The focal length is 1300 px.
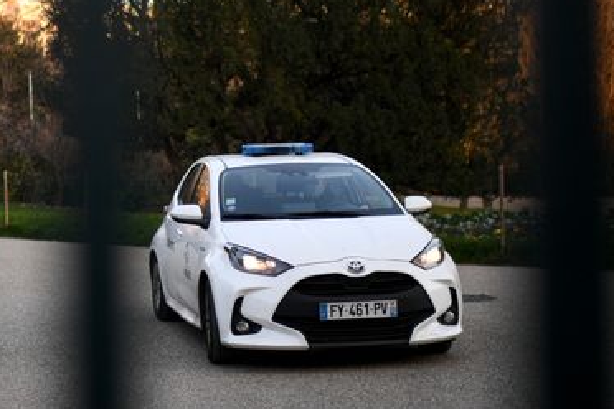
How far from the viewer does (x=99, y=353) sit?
130 centimetres

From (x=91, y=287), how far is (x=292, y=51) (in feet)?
76.9

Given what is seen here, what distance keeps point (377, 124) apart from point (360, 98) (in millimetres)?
626

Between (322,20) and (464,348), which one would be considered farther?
(322,20)

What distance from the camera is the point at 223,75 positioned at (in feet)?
82.9

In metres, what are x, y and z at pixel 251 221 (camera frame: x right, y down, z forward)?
(-0.39, 0.12, 9.09)

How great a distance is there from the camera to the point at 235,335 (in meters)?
8.47

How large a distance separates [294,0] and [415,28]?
95.2 inches

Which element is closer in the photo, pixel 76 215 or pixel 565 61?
pixel 565 61

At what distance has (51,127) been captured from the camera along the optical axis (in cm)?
143

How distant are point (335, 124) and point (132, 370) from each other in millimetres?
23266

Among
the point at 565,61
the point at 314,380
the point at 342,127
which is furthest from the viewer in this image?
the point at 342,127

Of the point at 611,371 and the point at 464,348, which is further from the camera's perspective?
the point at 464,348

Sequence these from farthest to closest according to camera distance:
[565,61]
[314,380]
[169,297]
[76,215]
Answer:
[169,297]
[314,380]
[76,215]
[565,61]

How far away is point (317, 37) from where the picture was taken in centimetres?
2533

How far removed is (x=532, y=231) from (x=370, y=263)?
7.39 metres

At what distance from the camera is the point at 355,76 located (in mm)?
25638

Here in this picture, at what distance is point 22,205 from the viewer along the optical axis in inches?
159

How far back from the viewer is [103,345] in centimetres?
131

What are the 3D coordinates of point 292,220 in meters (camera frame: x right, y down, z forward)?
(-0.10, 0.11, 9.12)

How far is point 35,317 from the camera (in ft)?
38.6

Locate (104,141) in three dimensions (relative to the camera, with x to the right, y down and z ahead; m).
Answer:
(-0.20, -0.06, 1.26)

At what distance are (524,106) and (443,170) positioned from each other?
2391 cm
